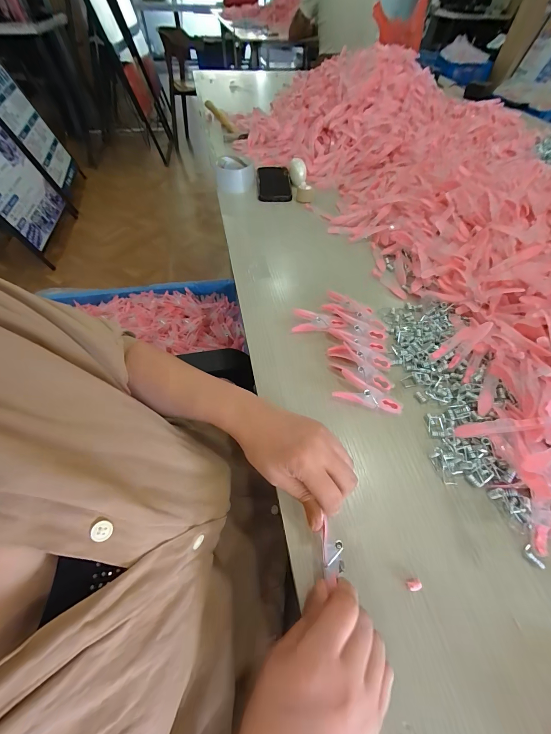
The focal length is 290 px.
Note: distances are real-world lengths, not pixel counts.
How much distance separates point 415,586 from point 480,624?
0.176 ft

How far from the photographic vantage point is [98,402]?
218mm

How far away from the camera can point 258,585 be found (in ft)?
1.011

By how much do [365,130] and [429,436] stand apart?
2.445 feet

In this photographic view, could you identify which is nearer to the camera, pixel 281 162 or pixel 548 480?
pixel 548 480

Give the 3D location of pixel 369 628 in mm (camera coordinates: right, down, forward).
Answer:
(64, 178, 197)

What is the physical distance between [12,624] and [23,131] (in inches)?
91.51

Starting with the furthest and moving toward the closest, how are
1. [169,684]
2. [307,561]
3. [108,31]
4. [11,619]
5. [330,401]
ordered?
1. [108,31]
2. [330,401]
3. [307,561]
4. [169,684]
5. [11,619]

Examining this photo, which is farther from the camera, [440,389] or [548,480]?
[440,389]

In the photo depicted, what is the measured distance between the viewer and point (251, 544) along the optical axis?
32.6 cm

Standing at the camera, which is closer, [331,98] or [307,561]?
[307,561]

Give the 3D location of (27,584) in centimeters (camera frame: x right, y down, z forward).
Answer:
(-13.4, 11.8, 15.6)

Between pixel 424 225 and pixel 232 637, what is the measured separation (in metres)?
0.618

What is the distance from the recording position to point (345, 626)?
187 mm

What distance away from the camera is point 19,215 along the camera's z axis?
140.1 cm

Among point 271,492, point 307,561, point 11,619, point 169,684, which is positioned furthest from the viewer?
point 271,492

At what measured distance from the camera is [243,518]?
0.335m

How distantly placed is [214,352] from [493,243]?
489mm

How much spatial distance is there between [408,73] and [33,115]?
202.3 centimetres

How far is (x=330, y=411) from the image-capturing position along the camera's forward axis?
337 millimetres

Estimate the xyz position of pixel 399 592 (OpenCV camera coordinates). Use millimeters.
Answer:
(105, 190, 244)

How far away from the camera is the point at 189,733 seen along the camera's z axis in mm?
210

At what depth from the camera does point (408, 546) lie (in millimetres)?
265
